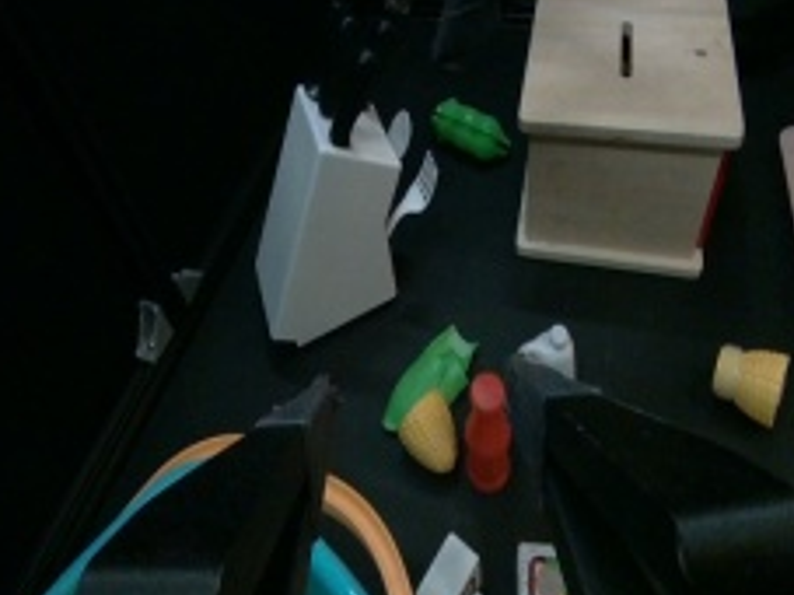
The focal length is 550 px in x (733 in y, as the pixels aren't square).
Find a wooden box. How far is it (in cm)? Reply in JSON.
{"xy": [631, 110], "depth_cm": 39.6}
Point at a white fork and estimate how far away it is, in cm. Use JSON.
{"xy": [424, 187], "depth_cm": 42.8}
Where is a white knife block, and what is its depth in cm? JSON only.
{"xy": [323, 260], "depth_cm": 42.7}
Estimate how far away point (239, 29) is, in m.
0.523
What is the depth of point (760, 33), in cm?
55.5
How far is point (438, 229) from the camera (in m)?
0.514
